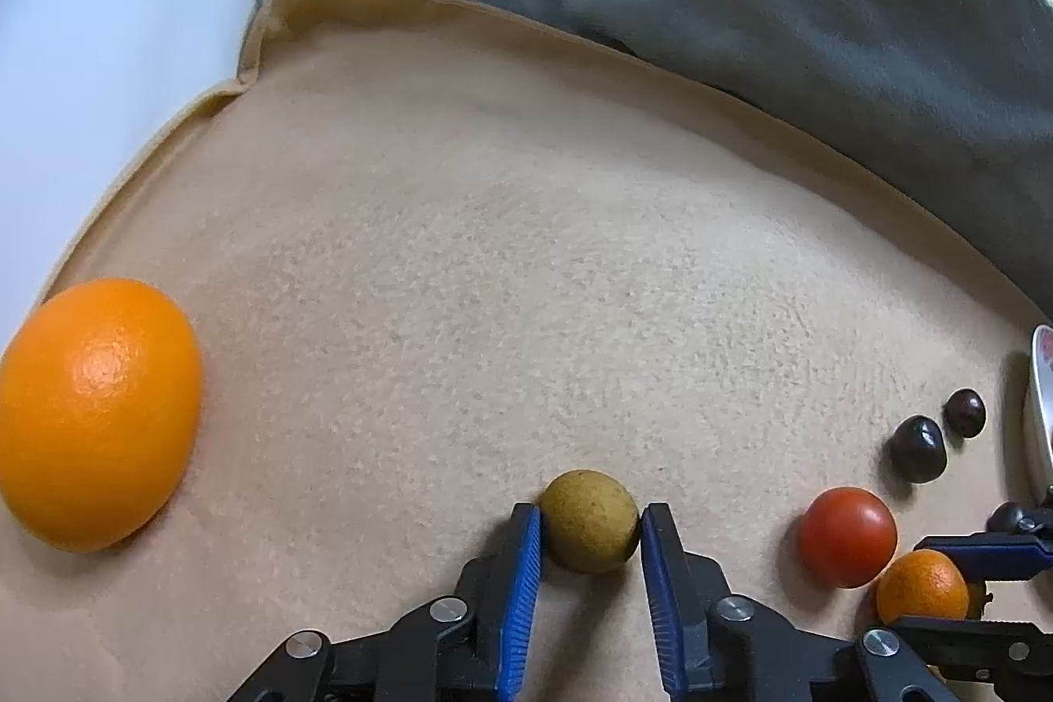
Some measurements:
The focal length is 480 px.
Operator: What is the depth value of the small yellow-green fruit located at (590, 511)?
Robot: 11.3 centimeters
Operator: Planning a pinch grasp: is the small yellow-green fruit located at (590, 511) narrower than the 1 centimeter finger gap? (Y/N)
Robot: N
